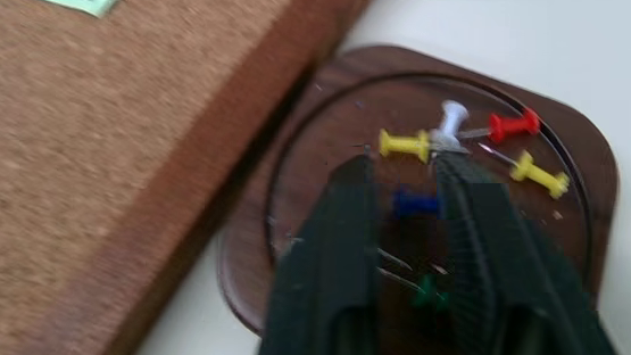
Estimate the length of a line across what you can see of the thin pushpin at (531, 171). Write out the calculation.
Physical size ≈ 2.5 cm
Endpoints: (480, 143), (566, 191)
Size in the image = √((566 - 480)² + (191 - 143)²) = 98 px
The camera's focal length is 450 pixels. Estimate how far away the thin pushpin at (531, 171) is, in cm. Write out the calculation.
Depth = focal length × physical size / size in the image = 450 × 2.5 / 98 = 11.5 cm
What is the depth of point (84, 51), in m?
0.14
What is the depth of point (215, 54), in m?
0.14
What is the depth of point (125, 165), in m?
0.12
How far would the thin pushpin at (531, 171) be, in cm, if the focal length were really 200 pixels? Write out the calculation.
Depth = focal length × physical size / size in the image = 200 × 2.5 / 98 = 5.1 cm
